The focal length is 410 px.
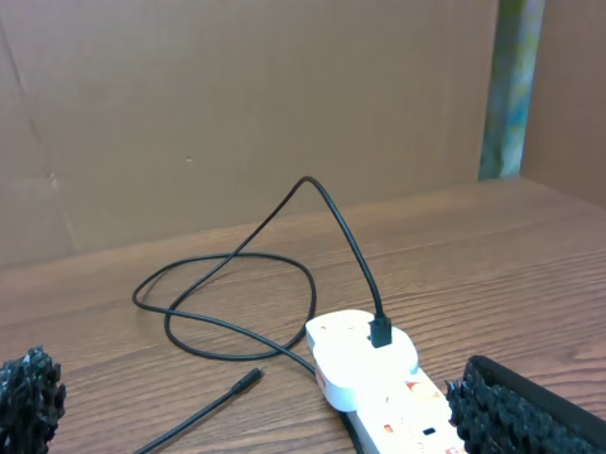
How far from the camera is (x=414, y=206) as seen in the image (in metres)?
0.635

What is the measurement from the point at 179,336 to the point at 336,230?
0.267m

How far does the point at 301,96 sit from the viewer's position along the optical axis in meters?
0.582

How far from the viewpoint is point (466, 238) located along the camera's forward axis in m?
0.528

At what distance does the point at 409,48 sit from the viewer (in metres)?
0.596

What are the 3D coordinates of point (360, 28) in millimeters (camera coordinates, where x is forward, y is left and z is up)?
(567, -77, 272)

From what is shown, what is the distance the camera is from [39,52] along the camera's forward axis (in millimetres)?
480

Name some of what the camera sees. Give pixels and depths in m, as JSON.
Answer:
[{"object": "socket", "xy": [400, 426], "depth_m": 0.264}]

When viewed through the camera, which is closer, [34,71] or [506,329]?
[506,329]

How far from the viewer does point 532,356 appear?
0.345m

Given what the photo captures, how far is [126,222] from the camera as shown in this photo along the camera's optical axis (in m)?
0.585

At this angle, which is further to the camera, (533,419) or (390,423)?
(390,423)

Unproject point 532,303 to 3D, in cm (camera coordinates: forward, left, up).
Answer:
(40.6, -21.5, -7.2)

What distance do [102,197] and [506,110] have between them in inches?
24.96

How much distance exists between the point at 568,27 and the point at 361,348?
570mm

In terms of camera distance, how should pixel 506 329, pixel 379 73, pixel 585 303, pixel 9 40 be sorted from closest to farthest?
1. pixel 506 329
2. pixel 585 303
3. pixel 9 40
4. pixel 379 73

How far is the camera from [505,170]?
2.356ft

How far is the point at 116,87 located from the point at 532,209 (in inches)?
22.96
